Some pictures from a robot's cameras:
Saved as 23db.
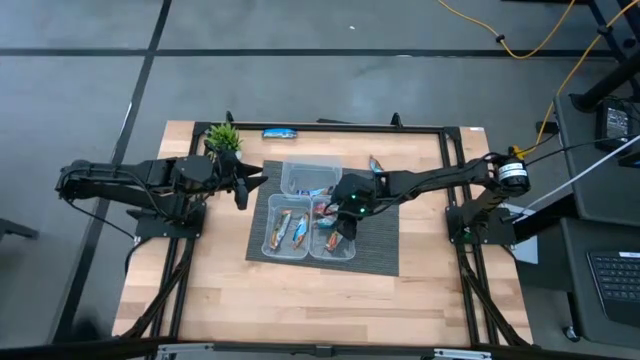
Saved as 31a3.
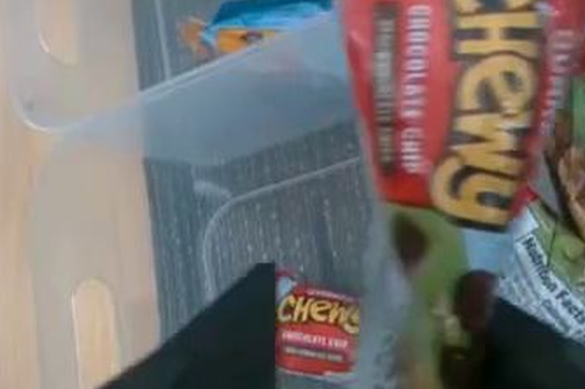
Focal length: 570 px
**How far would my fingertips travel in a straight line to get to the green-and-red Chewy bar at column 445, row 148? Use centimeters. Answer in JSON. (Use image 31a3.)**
{"estimate_cm": 4.6}

